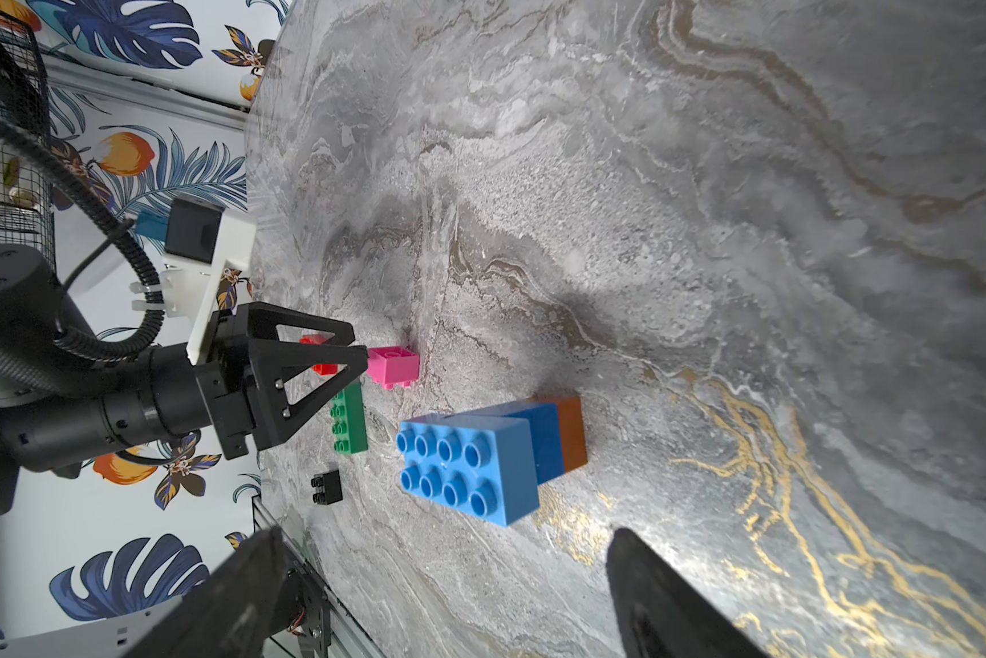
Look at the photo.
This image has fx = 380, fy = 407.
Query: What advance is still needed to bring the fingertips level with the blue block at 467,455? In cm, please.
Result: 4.6 centimetres
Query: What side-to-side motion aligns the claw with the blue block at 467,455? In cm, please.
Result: 0.7 centimetres to the right
